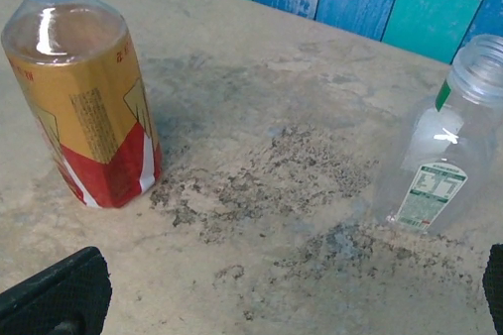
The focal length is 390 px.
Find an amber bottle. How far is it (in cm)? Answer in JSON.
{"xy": [78, 91], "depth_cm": 21.6}
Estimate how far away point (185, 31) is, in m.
0.470
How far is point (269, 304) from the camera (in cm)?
26.6
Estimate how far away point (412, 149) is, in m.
0.264
